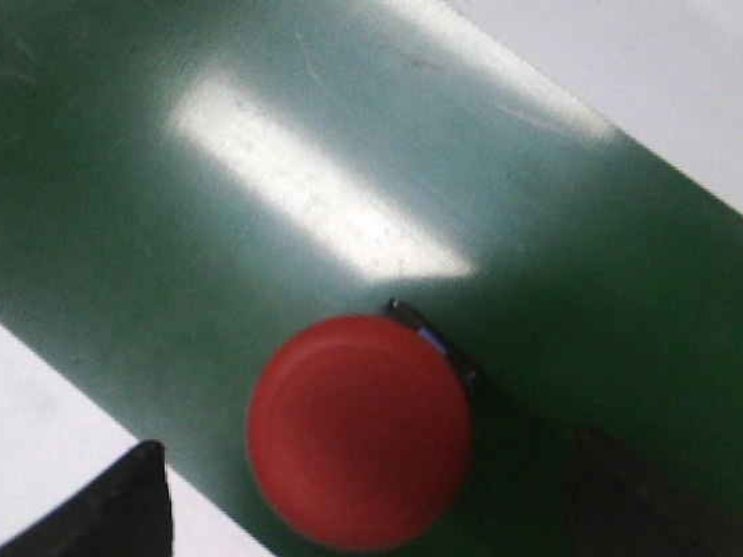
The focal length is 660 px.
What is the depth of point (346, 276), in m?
0.182
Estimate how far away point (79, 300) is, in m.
0.192
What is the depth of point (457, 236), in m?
0.178
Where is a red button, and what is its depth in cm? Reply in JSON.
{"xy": [360, 435], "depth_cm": 12.3}
